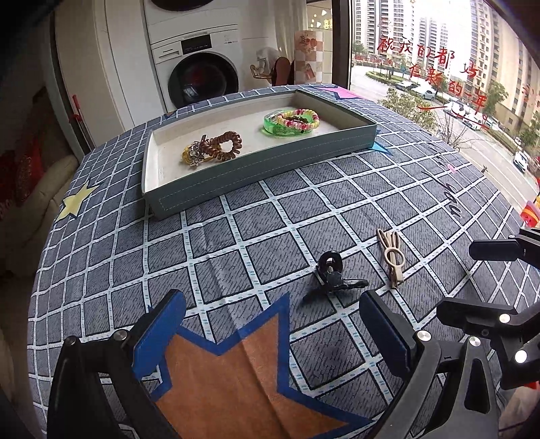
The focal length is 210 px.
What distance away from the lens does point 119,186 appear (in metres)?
0.244

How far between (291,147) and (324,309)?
6.06 inches

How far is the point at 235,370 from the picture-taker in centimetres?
10.5

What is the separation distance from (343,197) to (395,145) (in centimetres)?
17.0

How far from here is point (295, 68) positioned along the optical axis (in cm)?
92.7

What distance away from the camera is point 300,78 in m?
0.956

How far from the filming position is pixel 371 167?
0.727ft

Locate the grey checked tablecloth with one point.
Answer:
(236, 216)

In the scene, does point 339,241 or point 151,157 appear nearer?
point 339,241

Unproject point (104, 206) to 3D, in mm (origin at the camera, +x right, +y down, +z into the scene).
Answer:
(-232, -34, 218)

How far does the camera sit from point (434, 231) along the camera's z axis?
0.514ft

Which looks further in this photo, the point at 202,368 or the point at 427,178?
the point at 427,178

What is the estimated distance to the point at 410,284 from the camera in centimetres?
12.9

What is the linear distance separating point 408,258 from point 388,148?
186mm

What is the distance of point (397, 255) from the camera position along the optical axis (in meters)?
0.146

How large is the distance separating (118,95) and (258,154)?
143.1 centimetres

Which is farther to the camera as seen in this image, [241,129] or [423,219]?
[241,129]

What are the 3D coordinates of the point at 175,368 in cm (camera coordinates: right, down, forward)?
(-6.3, 9.0, 10.4)
